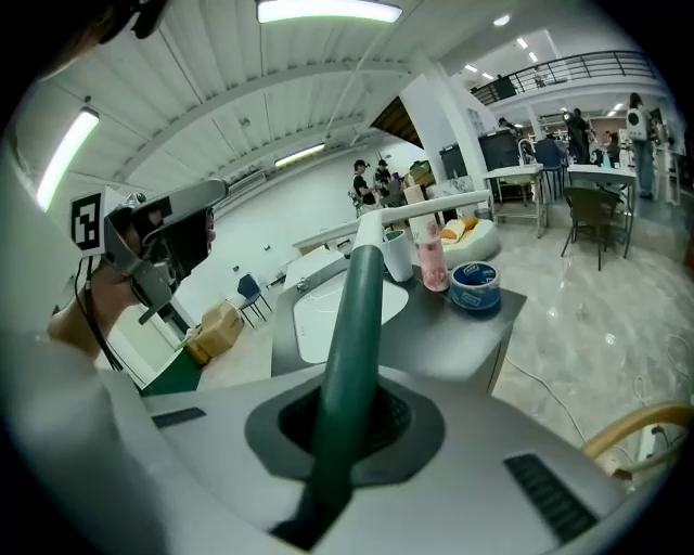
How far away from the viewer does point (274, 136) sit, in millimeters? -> ~2408 mm.
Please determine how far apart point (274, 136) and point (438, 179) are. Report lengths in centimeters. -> ~329.8 cm.
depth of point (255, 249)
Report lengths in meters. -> ~4.380 m.
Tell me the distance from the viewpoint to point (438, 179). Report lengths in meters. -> ~2.696 m.
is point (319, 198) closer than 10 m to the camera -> Yes.
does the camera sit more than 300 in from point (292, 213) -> No.
